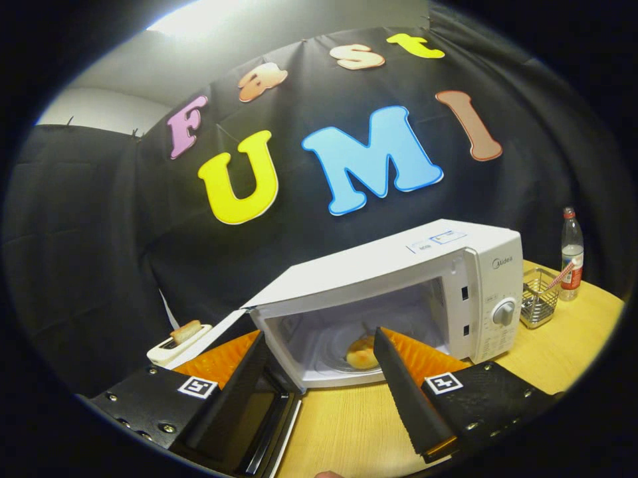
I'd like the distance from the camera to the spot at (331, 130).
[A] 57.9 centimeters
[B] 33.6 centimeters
[A]
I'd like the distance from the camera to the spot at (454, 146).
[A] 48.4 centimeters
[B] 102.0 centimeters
[A]
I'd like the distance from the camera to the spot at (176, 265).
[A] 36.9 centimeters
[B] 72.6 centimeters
[B]
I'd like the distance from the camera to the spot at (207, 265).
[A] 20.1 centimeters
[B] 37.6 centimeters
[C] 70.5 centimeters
[C]
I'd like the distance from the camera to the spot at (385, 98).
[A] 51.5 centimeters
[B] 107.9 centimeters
[A]
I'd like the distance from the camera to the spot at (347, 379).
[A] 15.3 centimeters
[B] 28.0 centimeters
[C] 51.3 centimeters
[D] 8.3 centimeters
[B]
